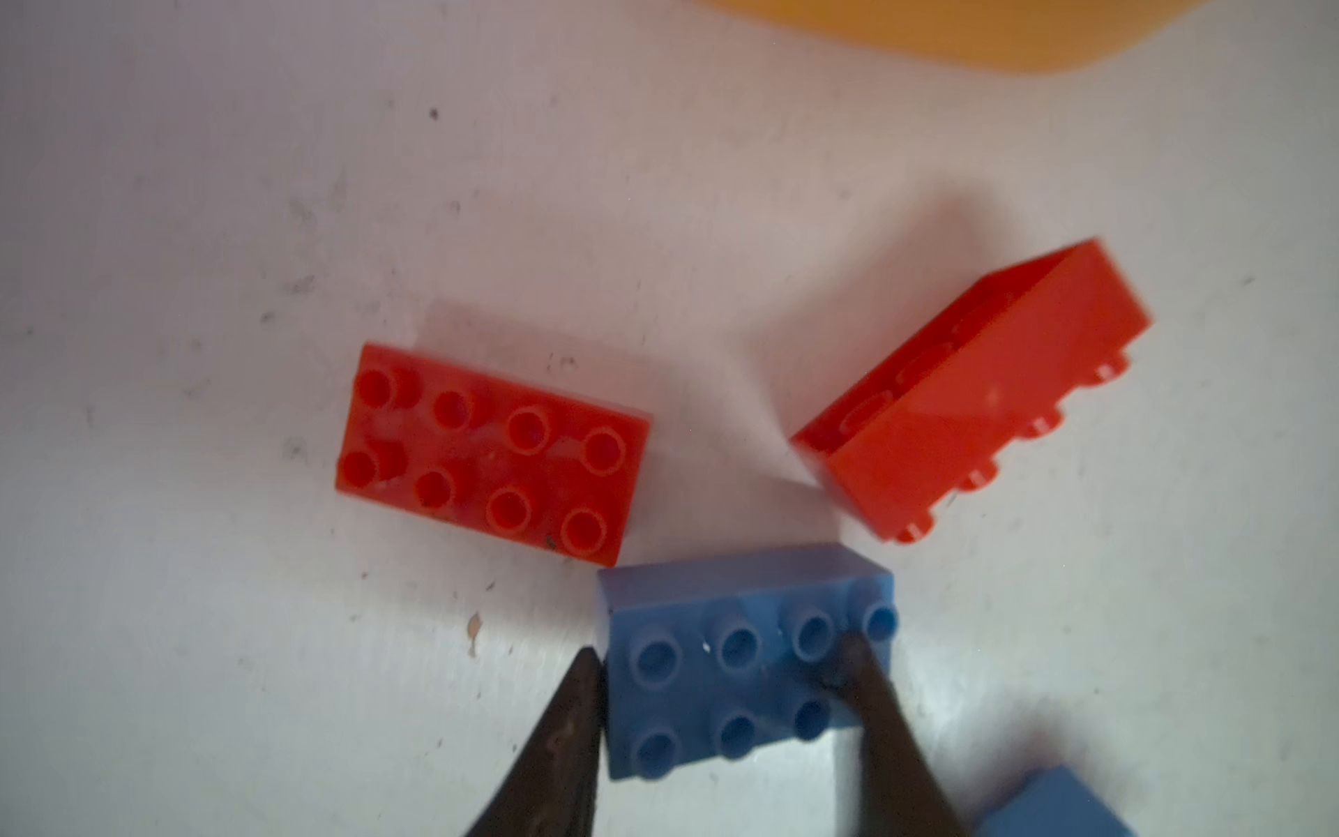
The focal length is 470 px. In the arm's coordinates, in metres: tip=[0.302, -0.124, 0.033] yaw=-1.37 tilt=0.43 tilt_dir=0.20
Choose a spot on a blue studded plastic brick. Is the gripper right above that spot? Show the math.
Blue studded plastic brick: pixel (722, 629)
Going straight down, the gripper lands at: (669, 682)
Offset right in the picture: about 0.010 m
Offset up in the picture: about 0.014 m
Picture right, in the arm's axes = (cos(yaw), sin(yaw)) = (cos(-1.37), sin(-1.37)) = (0.199, -0.980)
Picture up, in the arm's axes = (-sin(yaw), cos(yaw)) = (0.980, 0.199)
Move = offset right * picture right + offset up * picture up = 0.010 * (0.199, -0.980) + 0.014 * (0.980, 0.199) = (0.016, -0.007) m
New position = tip + move = (0.302, -0.124) + (0.016, -0.007) = (0.318, -0.131) m
Length of the move = sqrt(0.016^2 + (-0.007)^2) = 0.017 m
Lined up (within 0.02 m)? 0.017 < 0.02, so yes
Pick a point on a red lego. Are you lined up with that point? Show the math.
Red lego: pixel (1039, 329)
Going straight down, the gripper lands at: (669, 682)
Offset right in the picture: about 0.069 m
Offset up in the picture: about 0.065 m
Picture right, in the arm's axes = (cos(yaw), sin(yaw)) = (cos(-1.37), sin(-1.37)) = (0.199, -0.980)
Picture up, in the arm's axes = (-sin(yaw), cos(yaw)) = (0.980, 0.199)
Move = offset right * picture right + offset up * picture up = 0.069 * (0.199, -0.980) + 0.065 * (0.980, 0.199) = (0.077, -0.055) m
New position = tip + move = (0.302, -0.124) + (0.077, -0.055) = (0.379, -0.179) m
Length of the move = sqrt(0.077^2 + (-0.055)^2) = 0.095 m
Lined up (within 0.02 m)? 0.095 >= 0.02, so no
